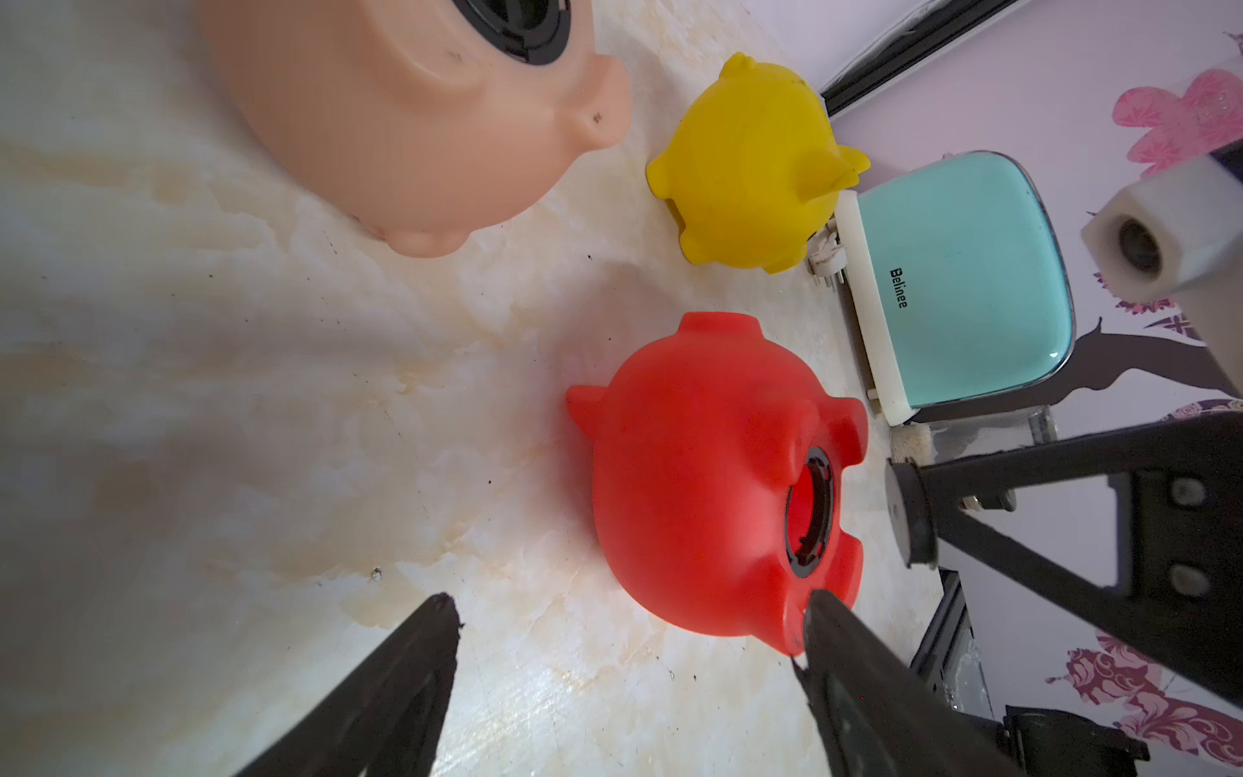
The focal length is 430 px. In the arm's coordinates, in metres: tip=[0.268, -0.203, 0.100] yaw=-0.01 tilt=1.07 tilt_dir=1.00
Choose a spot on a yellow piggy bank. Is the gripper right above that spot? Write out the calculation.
Yellow piggy bank: pixel (746, 168)
Where the gripper would land: (451, 591)
Offset right in the image ≈ 0.112 m
Offset up in the image ≈ 0.205 m
Image right, in the arm's axes = (cos(yaw), sin(yaw)) = (cos(-0.01), sin(-0.01)) = (1.000, -0.010)
Image up, in the arm's axes = (-sin(yaw), cos(yaw)) = (0.010, 1.000)
Move = offset right · image right + offset up · image up = 0.112 · (1.000, -0.010) + 0.205 · (0.010, 1.000) = (0.114, 0.204) m
Target = tip + move = (0.268, -0.203) + (0.114, 0.204) = (0.382, 0.001) m
Length of the move = √(0.114² + 0.204²) = 0.234 m
Lined up (within 0.02 m)? 0.234 ≥ 0.02, so no
